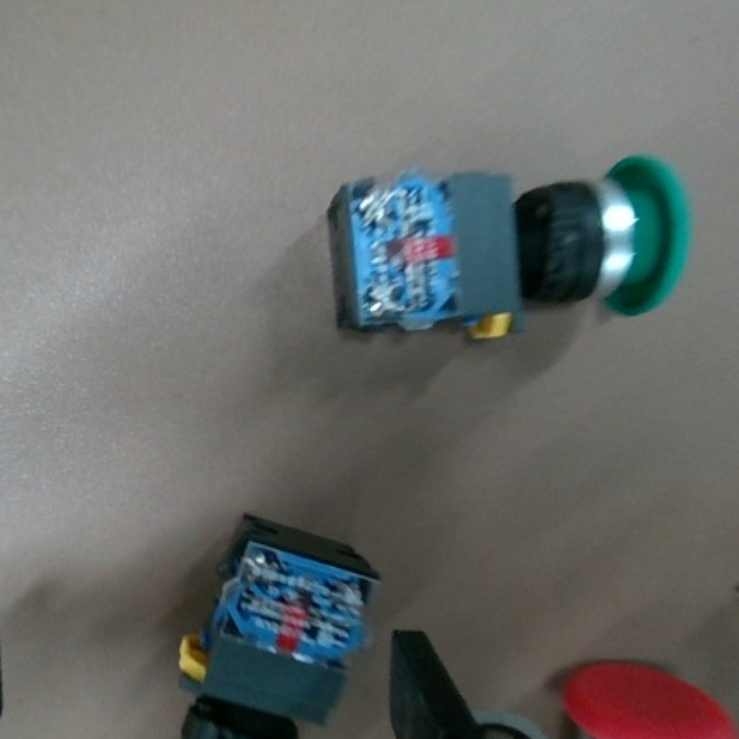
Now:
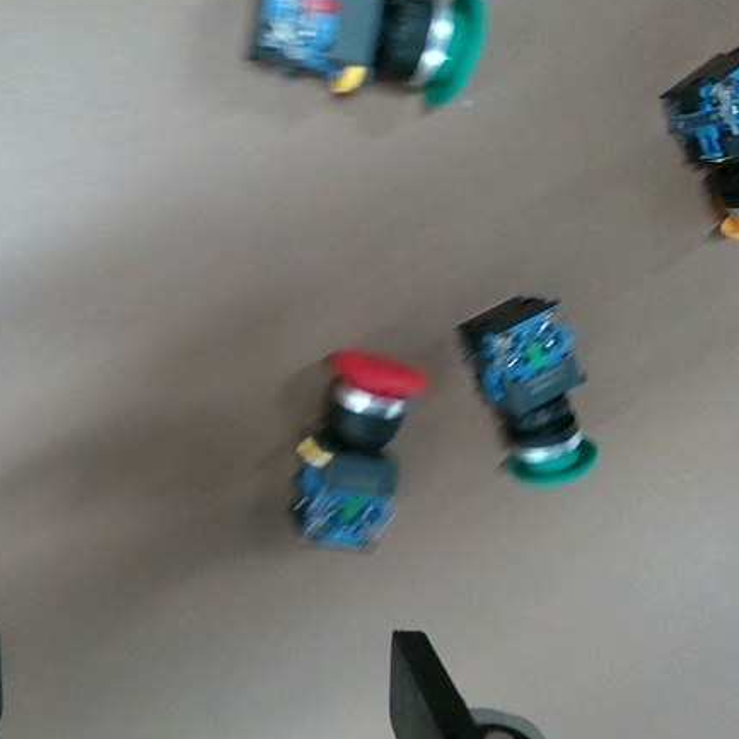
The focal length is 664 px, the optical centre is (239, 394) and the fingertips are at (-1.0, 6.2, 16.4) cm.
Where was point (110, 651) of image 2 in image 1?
out of view
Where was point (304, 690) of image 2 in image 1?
out of view
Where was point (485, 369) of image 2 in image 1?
out of view
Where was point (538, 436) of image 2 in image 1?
out of view
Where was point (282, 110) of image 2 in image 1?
[399, 371]
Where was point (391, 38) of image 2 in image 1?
[551, 257]
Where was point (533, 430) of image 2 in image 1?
out of view
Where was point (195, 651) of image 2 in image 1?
out of view
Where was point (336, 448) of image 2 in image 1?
out of view
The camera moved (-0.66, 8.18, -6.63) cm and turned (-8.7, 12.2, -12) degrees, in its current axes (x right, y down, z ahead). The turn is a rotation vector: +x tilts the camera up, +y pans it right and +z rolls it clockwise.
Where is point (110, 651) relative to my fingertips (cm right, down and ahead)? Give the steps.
Same point in image 1: out of view, so can't triangulate
Depth ~ 29.4 cm
Right of the camera = (x - centre x) * depth / focal length = (110 - 239) * 29.4 / 664 = -5.7 cm
Down from the camera = (y - centre y) * depth / focal length = (651 - 394) * 29.4 / 664 = 11.4 cm
From the fingertips = (right, down, depth) - fingertips = (-5.7, 11.4, 29.4) - (-1.0, 6.2, 16.4) = (-4.7, 5.2, 13.0) cm
If I closed now, would that point be between the fingertips? no
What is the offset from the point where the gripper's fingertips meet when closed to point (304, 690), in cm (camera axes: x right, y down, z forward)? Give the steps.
Same point in image 1: out of view, so can't triangulate
Depth ~ 32.4 cm
Right of the camera = (x - centre x) * depth / focal length = (304 - 239) * 32.4 / 664 = 3.2 cm
Down from the camera = (y - centre y) * depth / focal length = (690 - 394) * 32.4 / 664 = 14.4 cm
From the fingertips = (right, down, depth) - fingertips = (3.2, 14.4, 32.4) - (-1.0, 6.2, 16.4) = (4.2, 8.2, 16.0) cm
If I closed now, would that point be between the fingertips? no
